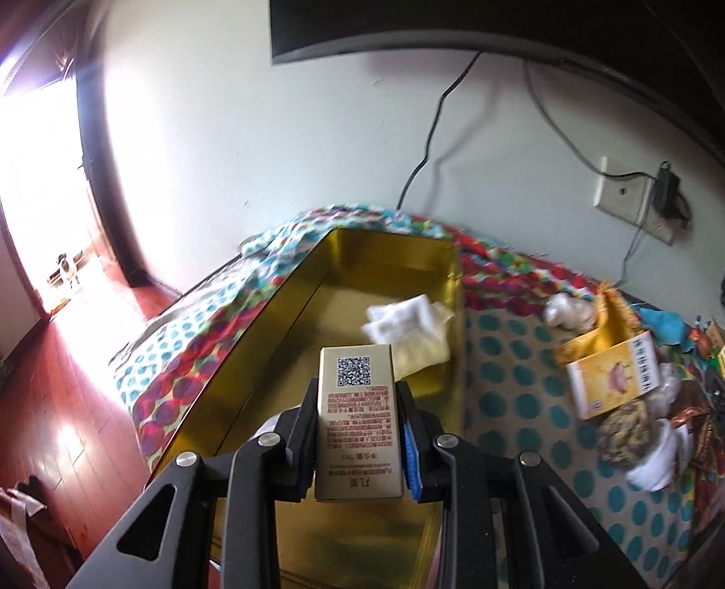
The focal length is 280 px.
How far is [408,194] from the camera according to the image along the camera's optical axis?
0.450 metres

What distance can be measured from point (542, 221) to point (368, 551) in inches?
18.44

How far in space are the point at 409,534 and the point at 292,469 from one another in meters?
0.122

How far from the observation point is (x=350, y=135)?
1.402ft

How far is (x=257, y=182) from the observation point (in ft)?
1.935

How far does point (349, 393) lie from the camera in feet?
0.350

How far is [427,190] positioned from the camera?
43.1cm

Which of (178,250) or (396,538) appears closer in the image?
(396,538)

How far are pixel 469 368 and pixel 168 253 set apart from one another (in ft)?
4.449

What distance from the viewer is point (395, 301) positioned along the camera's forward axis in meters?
0.305

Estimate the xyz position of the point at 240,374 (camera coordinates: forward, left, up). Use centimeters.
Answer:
(19.4, 8.9, -4.7)

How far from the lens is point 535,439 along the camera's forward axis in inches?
6.76

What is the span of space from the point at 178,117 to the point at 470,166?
0.836m

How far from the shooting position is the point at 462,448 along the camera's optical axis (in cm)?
7.2

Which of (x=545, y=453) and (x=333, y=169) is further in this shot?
(x=333, y=169)

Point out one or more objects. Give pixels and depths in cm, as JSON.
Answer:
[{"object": "gold tin tray", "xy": [345, 254], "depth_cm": 35.2}, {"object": "small gold box", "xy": [356, 408], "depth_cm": 10.2}]

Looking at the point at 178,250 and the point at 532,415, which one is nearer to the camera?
the point at 532,415

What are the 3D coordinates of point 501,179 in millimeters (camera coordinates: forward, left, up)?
(356, -222, 204)
